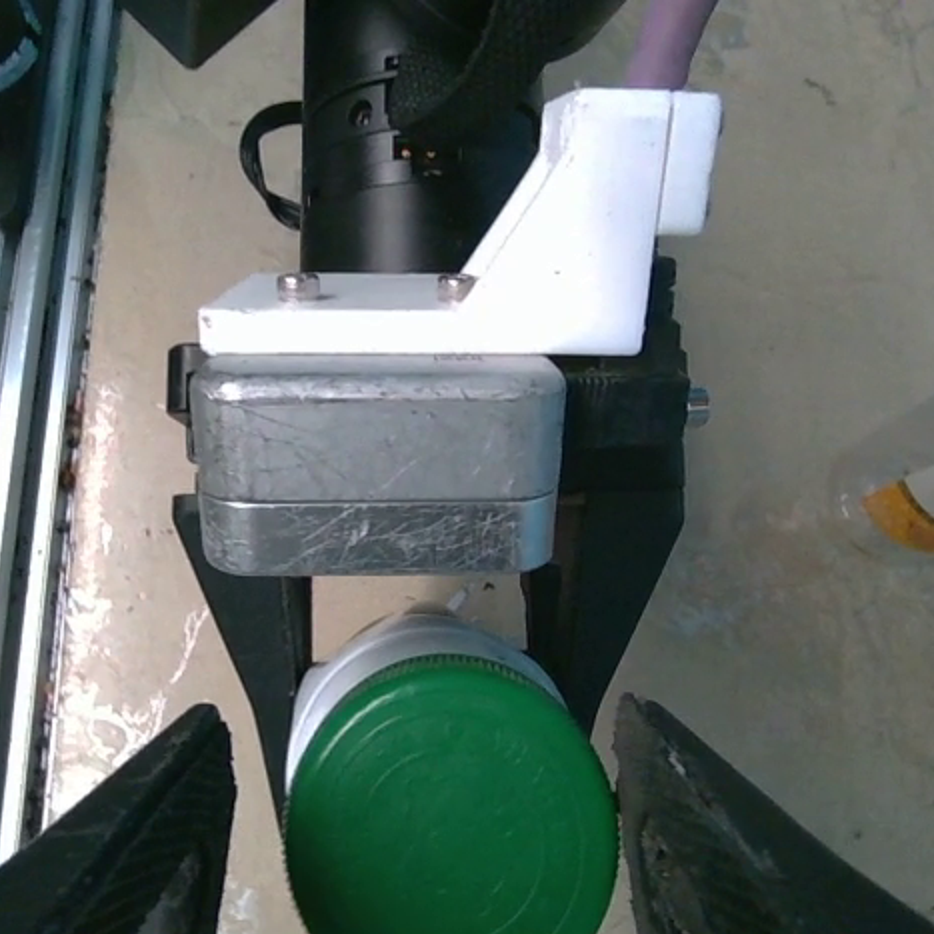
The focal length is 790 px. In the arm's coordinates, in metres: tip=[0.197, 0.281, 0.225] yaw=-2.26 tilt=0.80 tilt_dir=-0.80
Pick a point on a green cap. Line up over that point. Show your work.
Green cap: at (453, 829)
Going straight down, the gripper lands at: (422, 742)
Error right in the image: about 0.003 m
Error up in the image: about -0.009 m
Image right, in the arm's axes = (cos(yaw), sin(yaw)) = (cos(-2.26), sin(-2.26)) = (-0.636, -0.772)
Image up, in the arm's axes = (-sin(yaw), cos(yaw)) = (0.772, -0.636)
Move = error right * image right + error up * image up = 0.003 * (-0.636, -0.772) + (-0.009) * (0.772, -0.636) = (-0.009, 0.003) m
New position = tip + move = (0.197, 0.281) + (-0.009, 0.003) = (0.188, 0.284) m
Distance to move = sqrt((-0.009)^2 + 0.003^2) = 0.009 m
Lined up to begin with (within 0.02 m)? 0.009 < 0.02, so yes
